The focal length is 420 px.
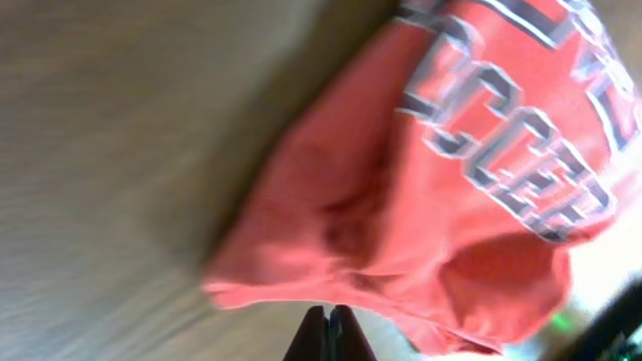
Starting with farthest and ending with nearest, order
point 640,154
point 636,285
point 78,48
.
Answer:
1. point 636,285
2. point 640,154
3. point 78,48

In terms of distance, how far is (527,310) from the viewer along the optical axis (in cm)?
24.0

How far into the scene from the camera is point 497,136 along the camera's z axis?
206mm

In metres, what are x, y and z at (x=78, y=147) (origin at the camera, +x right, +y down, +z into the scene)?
(-0.098, -0.014, 0.171)

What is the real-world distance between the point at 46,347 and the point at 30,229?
58 millimetres

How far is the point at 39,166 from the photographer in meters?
0.167

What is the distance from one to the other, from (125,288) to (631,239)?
464mm

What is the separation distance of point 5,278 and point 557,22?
10.50 inches

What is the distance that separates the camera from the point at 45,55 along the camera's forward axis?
0.157 m

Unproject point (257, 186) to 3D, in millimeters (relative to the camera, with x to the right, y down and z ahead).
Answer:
(-32, 3, 209)

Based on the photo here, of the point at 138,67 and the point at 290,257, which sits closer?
the point at 138,67

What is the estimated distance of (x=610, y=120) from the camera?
21.9 cm

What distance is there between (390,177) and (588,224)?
0.491 feet

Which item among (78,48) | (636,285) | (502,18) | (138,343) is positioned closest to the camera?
(78,48)

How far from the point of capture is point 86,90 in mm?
166

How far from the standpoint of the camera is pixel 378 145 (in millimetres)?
199

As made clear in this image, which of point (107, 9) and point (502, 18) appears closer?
point (107, 9)

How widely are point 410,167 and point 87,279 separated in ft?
0.504

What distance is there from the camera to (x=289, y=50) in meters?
0.197

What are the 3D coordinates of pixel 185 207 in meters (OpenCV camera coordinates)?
(-0.064, 0.013, 0.198)

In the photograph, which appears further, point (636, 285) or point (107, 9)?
point (636, 285)

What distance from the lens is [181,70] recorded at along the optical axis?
0.586 feet

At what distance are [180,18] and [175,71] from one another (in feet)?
0.070
